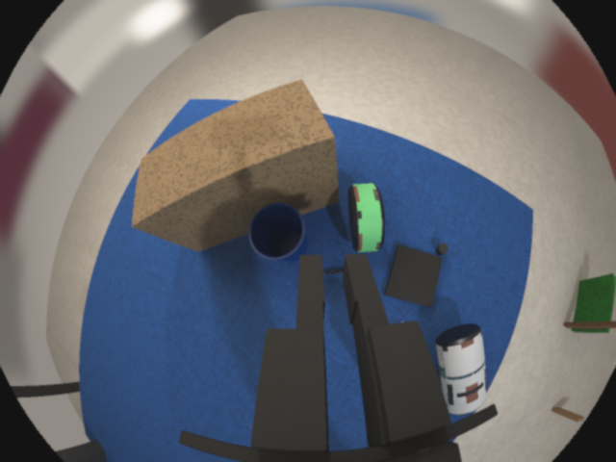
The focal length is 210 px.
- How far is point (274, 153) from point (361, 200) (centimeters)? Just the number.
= 10.3
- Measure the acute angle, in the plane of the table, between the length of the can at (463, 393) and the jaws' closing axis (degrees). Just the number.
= 77
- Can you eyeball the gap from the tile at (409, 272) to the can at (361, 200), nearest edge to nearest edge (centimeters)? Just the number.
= 3.1
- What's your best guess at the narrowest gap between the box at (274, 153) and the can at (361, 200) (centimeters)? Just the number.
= 1.3
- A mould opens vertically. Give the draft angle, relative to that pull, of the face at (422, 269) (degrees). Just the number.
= 90
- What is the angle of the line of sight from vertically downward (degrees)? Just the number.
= 19
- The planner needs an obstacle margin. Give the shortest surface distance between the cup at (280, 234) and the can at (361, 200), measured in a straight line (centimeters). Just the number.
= 5.3
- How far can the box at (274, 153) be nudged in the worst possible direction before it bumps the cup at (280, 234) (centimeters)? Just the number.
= 0.8
